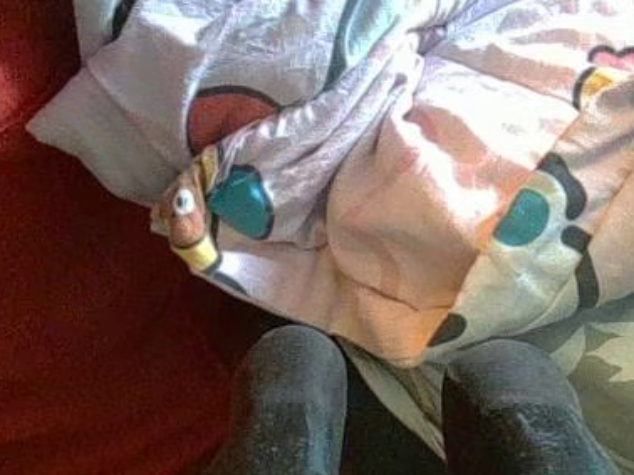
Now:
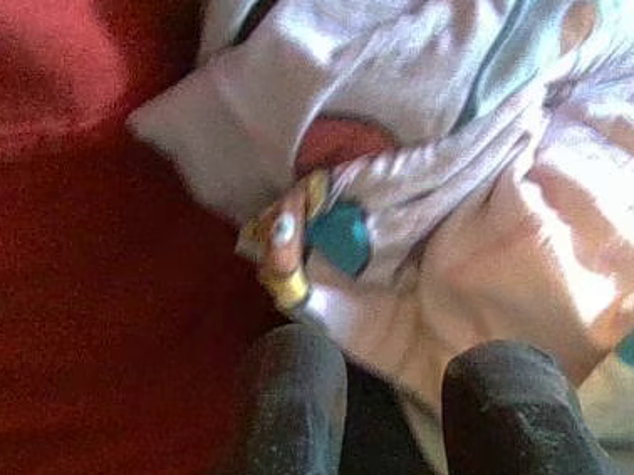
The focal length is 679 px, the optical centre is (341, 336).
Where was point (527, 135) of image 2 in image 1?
[402, 79]
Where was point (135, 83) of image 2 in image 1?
[27, 94]
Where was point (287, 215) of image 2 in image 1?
[184, 189]
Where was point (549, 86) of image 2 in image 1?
[417, 31]
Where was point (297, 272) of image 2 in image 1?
[206, 239]
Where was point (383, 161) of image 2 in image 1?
[266, 126]
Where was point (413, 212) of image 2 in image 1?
[305, 168]
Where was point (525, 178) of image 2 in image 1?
[405, 119]
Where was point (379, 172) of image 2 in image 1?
[265, 136]
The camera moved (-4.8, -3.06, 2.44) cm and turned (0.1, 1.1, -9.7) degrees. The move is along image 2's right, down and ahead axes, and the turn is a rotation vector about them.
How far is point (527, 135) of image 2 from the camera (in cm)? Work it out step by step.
Same point in image 1: (402, 79)
Lens distortion: small
Without the rotation = (402, 79) rotated by (-0.1, -1.1, 9.7) degrees = (431, 94)
Disparity in x = 431 - 527 = -96 px
Pixels from centre = 431 - 341 = 90 px
Depth = (focal length * move right - pixels from centre * move ahead) / disparity = (679 * (-4.8) - 90 * 2.44) / (-96) = (-3259.2 - 219.6) / (-96) = -3478.8 / (-96) = 36.2 cm
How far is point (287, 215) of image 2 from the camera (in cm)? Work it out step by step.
Same point in image 1: (184, 189)
Lens distortion: small
Without the rotation = (184, 189) rotated by (-0.1, -1.1, 9.7) degrees = (197, 164)
Disparity in x = 197 - 287 = -90 px
Pixels from centre = 197 - 341 = -144 px
Depth = (focal length * move right - pixels from centre * move ahead) / disparity = (679 * (-4.8) - (-144) * 2.44) / (-90) = (-3259.2 - (-351.36)) / (-90) = -2907.84 / (-90) = 32.3 cm
